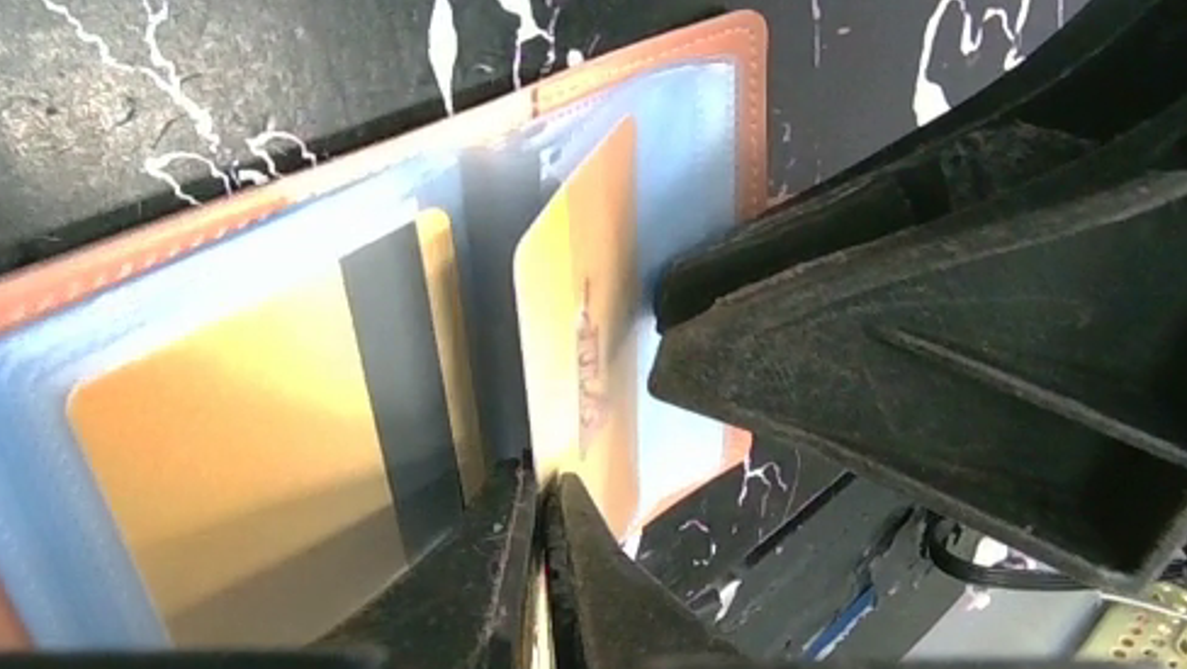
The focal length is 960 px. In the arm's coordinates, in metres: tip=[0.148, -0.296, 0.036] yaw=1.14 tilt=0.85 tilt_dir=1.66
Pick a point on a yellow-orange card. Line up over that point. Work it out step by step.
Yellow-orange card: at (577, 280)
Spot straight below the gripper: (466, 443)
Gap right in the picture ~ 0.018 m
Gap up in the picture ~ 0.026 m
Picture right, in the arm's axes = (cos(yaw), sin(yaw)) = (cos(1.14), sin(1.14)) = (0.418, 0.909)
Picture up, in the arm's axes = (-sin(yaw), cos(yaw)) = (-0.909, 0.418)
Move = gap right * picture right + gap up * picture up = 0.018 * (0.418, 0.909) + 0.026 * (-0.909, 0.418) = (-0.016, 0.027) m
Goal = tip + move = (0.148, -0.296) + (-0.016, 0.027) = (0.132, -0.269) m
Length of the move = sqrt((-0.016)**2 + 0.027**2) = 0.031 m
Already lined up (within 0.02 m)? 0.031 >= 0.02, so no
